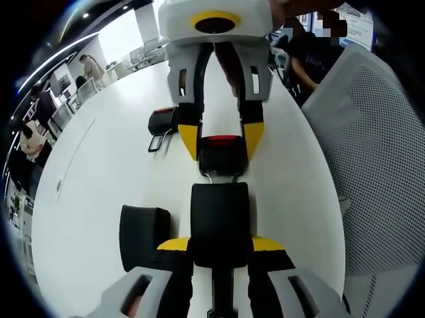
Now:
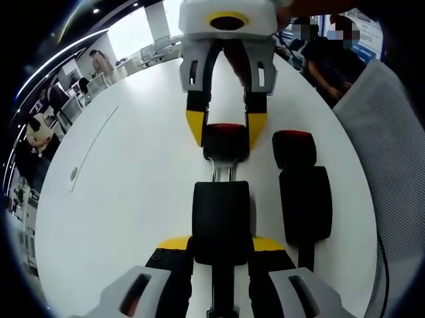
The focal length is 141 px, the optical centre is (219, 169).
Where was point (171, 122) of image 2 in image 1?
[126, 138]
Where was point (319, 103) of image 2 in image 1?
[284, 101]
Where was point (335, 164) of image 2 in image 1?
[288, 176]
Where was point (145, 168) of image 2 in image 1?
[103, 184]
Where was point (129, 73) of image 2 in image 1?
[119, 77]
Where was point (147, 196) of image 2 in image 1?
[102, 208]
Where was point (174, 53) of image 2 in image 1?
[162, 56]
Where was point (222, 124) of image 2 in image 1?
moved
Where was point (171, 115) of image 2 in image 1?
[128, 131]
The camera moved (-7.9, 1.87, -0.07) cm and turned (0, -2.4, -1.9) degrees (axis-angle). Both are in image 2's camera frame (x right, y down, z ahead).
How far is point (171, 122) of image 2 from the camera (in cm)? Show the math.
Same point in image 1: (126, 138)
Lens distortion: too large to triangulate
Depth ~ 22.7 cm
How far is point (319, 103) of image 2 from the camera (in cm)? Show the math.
Same point in image 1: (284, 101)
Lens distortion: too large to triangulate
Depth ~ 22.9 cm
